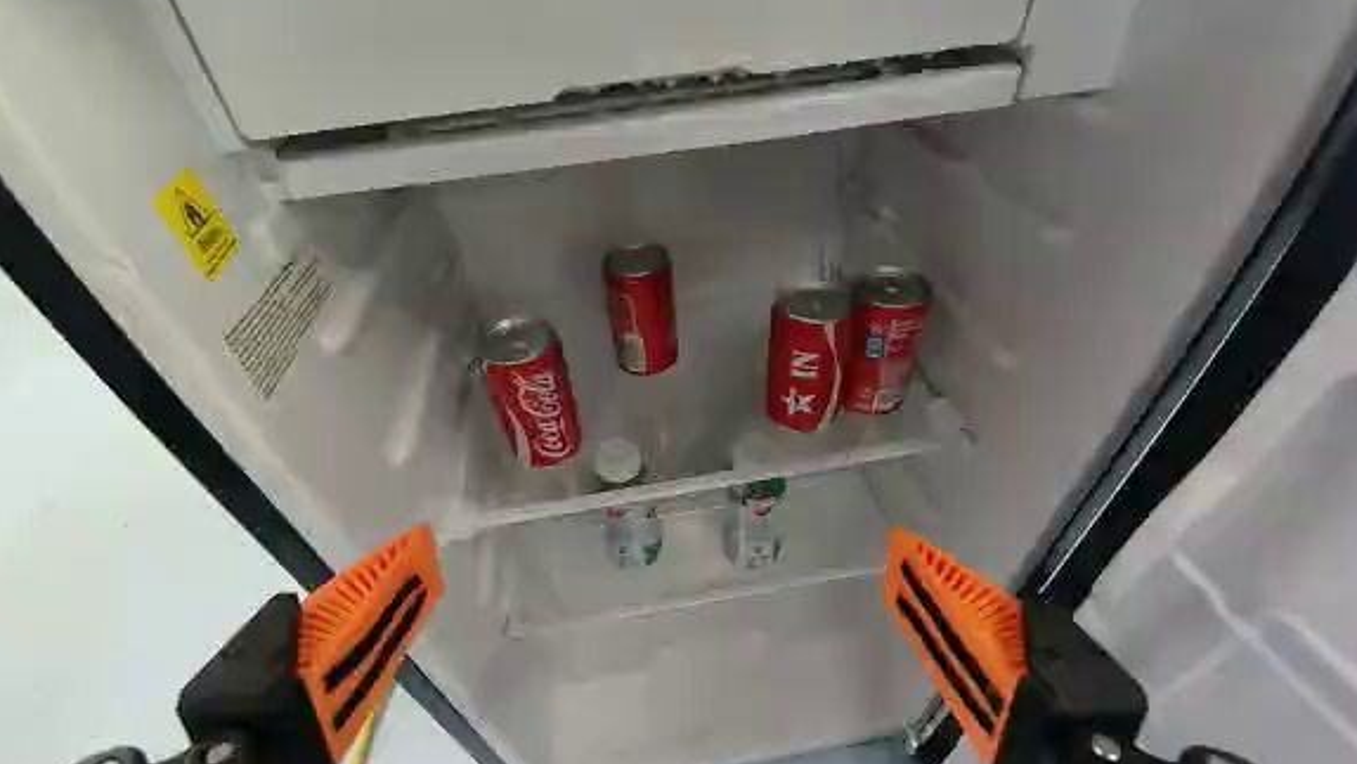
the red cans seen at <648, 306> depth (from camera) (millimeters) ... 457
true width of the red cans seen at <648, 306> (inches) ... 2.1
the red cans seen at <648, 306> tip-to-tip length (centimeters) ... 10.7
